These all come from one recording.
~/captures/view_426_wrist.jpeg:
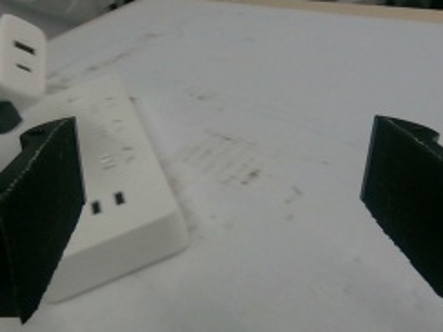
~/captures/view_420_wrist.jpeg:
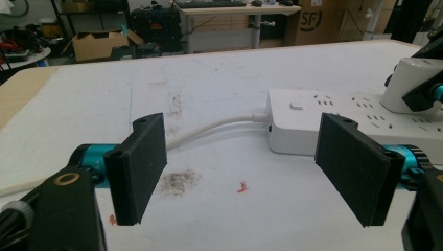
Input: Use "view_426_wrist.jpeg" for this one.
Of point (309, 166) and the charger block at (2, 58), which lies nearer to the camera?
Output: the charger block at (2, 58)
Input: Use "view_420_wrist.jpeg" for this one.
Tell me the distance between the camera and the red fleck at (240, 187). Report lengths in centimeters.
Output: about 18.6 cm
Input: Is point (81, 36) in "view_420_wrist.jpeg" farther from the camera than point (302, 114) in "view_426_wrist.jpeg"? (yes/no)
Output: yes
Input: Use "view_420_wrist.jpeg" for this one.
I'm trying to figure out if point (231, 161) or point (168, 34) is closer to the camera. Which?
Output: point (231, 161)
